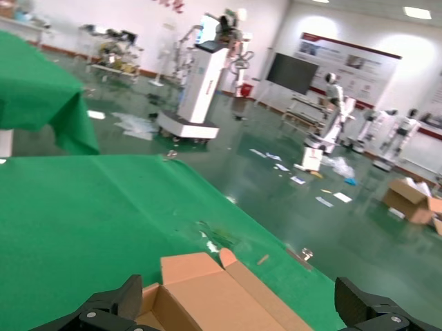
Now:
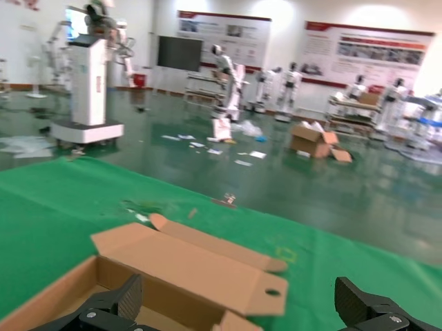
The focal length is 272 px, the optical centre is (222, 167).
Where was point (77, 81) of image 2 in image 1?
[192, 79]
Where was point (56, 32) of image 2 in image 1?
[189, 33]
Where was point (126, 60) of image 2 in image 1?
[240, 71]
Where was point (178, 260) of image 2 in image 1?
[236, 319]
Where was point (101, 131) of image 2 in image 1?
[197, 129]
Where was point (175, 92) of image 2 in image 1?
[275, 108]
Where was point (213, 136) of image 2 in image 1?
[301, 164]
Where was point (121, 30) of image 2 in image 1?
[244, 43]
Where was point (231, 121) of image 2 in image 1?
[324, 153]
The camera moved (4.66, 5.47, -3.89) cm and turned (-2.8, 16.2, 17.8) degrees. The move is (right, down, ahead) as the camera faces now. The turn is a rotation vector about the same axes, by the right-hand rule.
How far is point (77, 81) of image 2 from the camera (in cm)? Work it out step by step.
Match in image 1: (192, 79)
Lens distortion: small
With the camera's turn undone = (192, 79) rotated by (2.8, -16.2, -17.8) degrees = (78, 83)
Shift in y = 83 - 81 = 2 px, too small to triangulate
Depth by eye ~ 280.1 cm
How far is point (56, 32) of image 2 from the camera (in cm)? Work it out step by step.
Match in image 1: (189, 33)
Lens distortion: small
With the camera's turn undone = (189, 33) rotated by (2.8, -16.2, -17.8) degrees = (56, 33)
Shift in y = 33 - 32 = 1 px, too small to triangulate
Depth by eye ~ 502.4 cm
